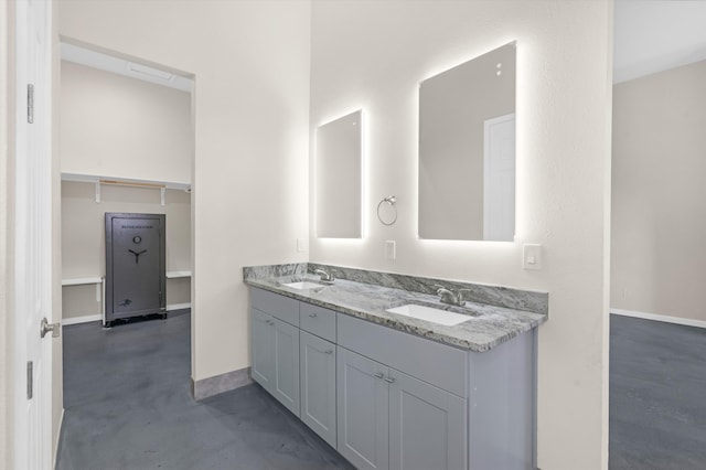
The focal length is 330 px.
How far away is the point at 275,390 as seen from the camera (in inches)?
95.4

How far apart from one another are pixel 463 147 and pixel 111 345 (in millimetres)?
4153

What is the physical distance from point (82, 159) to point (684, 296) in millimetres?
8273

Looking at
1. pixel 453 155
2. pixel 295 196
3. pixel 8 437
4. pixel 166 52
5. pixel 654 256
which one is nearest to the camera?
pixel 8 437

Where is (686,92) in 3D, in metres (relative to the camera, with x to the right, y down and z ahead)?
(4.56, -1.95, 4.47)

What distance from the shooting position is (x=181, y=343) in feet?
12.3

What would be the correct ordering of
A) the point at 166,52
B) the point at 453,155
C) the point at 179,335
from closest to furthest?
1. the point at 453,155
2. the point at 166,52
3. the point at 179,335

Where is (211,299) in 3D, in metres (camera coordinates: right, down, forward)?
(-1.12, 0.51, 2.60)

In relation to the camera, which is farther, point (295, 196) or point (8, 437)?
point (295, 196)

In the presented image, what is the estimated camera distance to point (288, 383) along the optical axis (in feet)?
7.45

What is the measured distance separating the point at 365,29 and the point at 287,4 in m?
0.95

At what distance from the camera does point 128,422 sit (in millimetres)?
2238

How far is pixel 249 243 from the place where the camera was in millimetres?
2812

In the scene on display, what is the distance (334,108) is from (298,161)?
59cm

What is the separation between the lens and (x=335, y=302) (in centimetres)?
188

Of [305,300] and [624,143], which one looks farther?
[624,143]

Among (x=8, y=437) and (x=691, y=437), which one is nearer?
(x=8, y=437)

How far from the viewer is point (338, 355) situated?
1.83 metres

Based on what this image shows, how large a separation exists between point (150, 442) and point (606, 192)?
2.87 meters

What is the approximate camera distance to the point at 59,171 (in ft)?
6.69

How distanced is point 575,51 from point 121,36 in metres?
2.76

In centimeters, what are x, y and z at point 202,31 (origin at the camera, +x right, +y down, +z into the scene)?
(-118, -160, 257)

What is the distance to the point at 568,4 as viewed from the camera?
1.56 m
